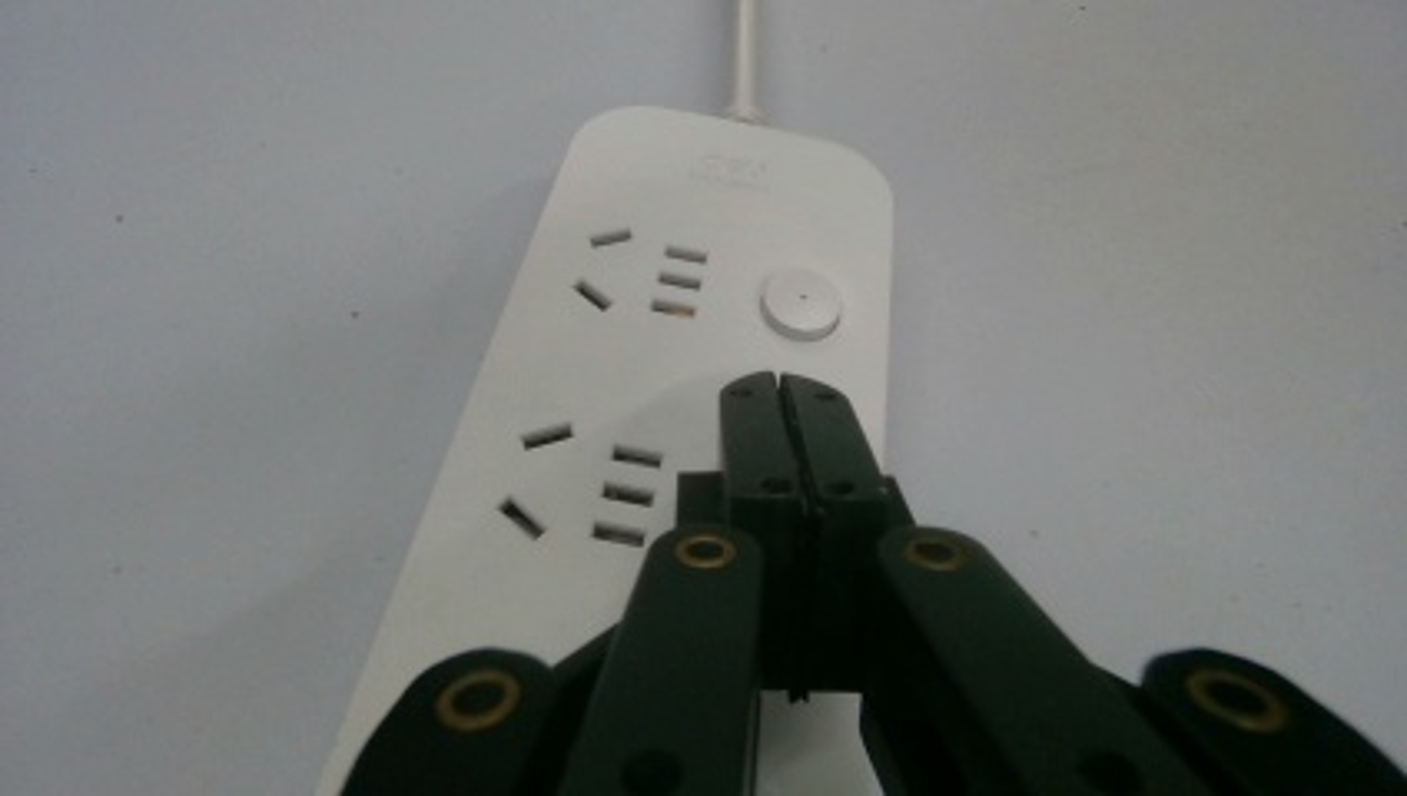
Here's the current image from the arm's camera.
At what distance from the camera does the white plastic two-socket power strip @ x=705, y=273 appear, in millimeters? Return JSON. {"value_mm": 132}
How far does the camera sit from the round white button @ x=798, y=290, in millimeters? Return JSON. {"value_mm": 130}
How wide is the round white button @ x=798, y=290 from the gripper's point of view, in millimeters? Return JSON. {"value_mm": 15}
